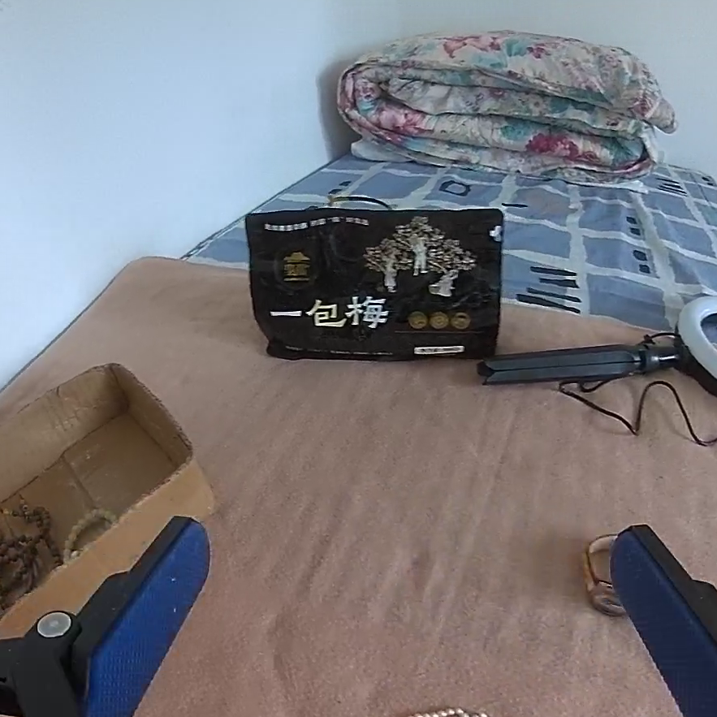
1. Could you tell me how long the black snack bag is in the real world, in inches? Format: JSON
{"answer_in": 9.1}
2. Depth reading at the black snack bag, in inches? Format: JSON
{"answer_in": 17.9}
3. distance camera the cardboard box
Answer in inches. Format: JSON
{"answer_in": 15.3}
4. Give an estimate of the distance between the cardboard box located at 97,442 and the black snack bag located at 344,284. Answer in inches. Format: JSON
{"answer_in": 10.8}
